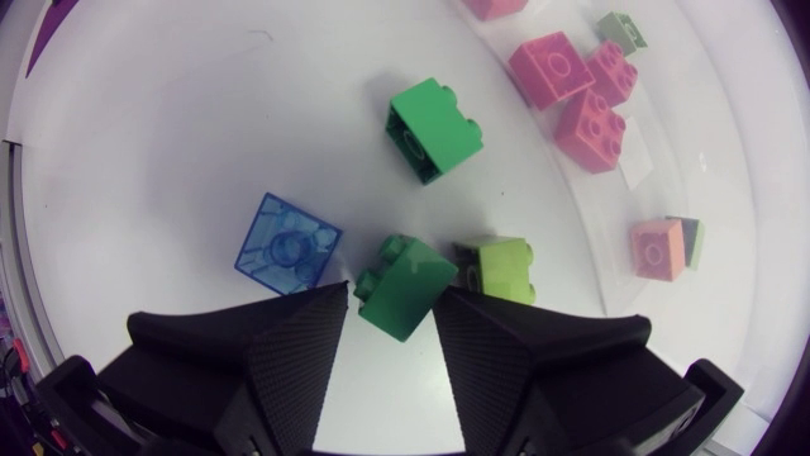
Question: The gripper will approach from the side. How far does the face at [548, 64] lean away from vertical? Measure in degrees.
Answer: Approx. 89°

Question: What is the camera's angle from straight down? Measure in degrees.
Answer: Approx. 7°

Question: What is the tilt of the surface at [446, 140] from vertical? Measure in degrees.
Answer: Approx. 90°

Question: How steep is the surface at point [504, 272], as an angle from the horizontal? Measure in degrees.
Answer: Approx. 1°

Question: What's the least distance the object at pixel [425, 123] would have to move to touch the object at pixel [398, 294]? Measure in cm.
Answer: Approx. 2.2 centimeters

